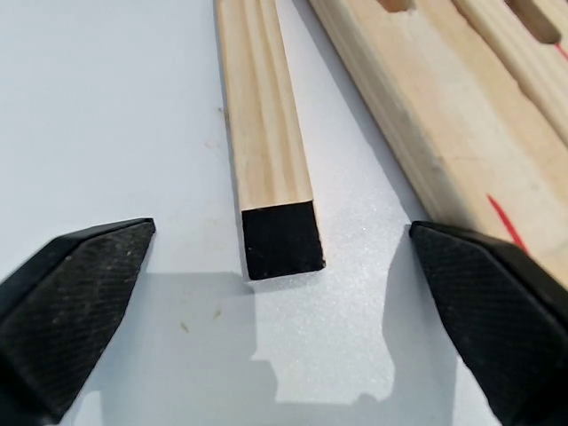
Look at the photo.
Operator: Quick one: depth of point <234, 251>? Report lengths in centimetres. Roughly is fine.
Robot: 10 cm
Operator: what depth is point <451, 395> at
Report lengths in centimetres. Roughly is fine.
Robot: 8 cm
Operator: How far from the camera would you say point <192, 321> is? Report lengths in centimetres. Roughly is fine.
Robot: 9 cm
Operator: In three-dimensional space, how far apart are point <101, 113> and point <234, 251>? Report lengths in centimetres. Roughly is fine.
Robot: 9 cm
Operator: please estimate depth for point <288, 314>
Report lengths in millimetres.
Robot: 91 mm
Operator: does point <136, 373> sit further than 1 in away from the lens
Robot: yep
